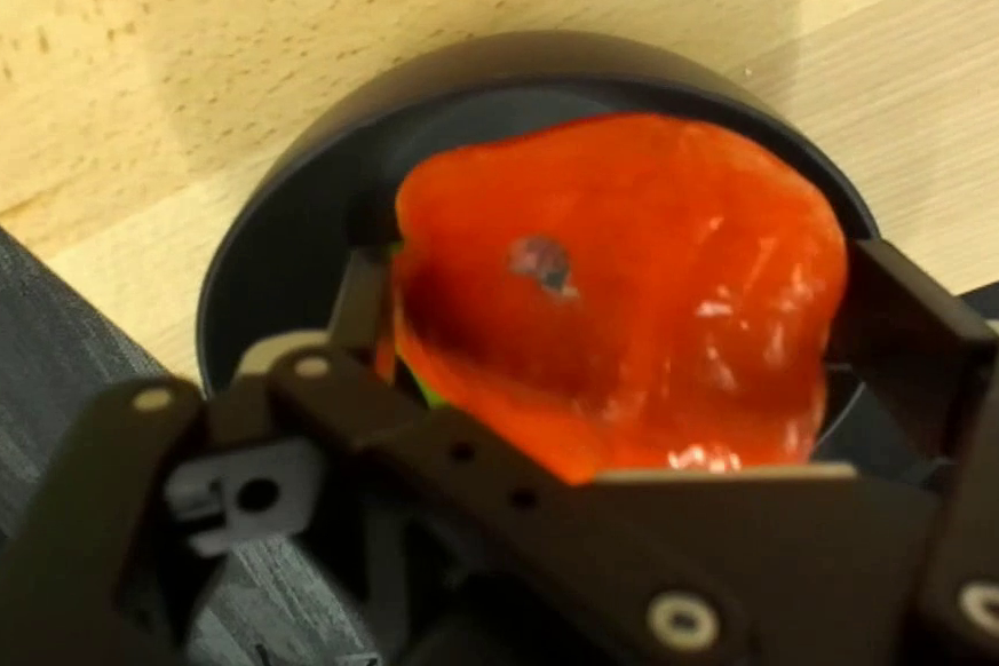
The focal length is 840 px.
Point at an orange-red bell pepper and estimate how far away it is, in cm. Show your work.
Pixel: (624, 288)
Endpoints: (390, 272), (831, 323)
Size in the image = sqrt((831 - 390)^2 + (323 - 272)^2) = 444 px
True size ≈ 7.5 cm
Depth = focal length * true size / size in the image = 840 * 7.5 / 444 = 14.2 cm
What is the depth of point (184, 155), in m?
0.240
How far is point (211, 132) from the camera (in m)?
0.236
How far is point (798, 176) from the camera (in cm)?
14.5
